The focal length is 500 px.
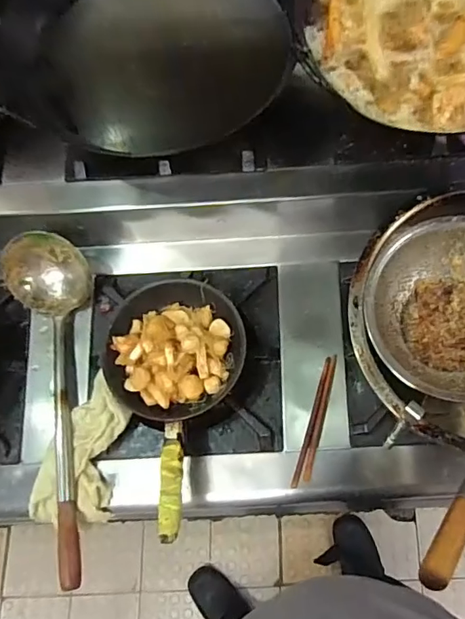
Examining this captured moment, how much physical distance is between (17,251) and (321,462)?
22.46 inches

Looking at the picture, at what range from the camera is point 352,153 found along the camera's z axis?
778 mm

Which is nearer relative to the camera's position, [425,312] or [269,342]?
[425,312]

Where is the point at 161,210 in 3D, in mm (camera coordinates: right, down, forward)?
(-101, -144, 850)

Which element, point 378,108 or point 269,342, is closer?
point 378,108

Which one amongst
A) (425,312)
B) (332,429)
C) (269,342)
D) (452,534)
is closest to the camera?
(452,534)

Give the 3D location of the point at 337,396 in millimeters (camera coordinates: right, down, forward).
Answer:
(166, 140, 745)

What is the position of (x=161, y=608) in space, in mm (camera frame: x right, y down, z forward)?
(-203, 881, 1396)

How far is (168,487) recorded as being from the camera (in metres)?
0.67

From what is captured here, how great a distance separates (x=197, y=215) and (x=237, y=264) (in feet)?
0.33

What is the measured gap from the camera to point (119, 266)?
896mm

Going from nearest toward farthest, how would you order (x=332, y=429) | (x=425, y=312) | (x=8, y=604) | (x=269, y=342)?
1. (x=425, y=312)
2. (x=332, y=429)
3. (x=269, y=342)
4. (x=8, y=604)

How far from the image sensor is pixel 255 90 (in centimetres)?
99.1

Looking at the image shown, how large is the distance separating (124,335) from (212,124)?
1.542 feet

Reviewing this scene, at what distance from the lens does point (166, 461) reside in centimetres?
68.9

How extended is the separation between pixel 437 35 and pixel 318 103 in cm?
17.9

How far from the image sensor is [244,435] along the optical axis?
0.75m

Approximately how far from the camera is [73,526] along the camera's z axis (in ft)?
2.40

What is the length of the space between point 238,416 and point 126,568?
978 mm

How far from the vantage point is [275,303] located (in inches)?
32.48

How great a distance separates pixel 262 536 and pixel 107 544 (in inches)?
18.10

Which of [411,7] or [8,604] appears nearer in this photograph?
[411,7]

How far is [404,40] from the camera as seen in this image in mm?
707
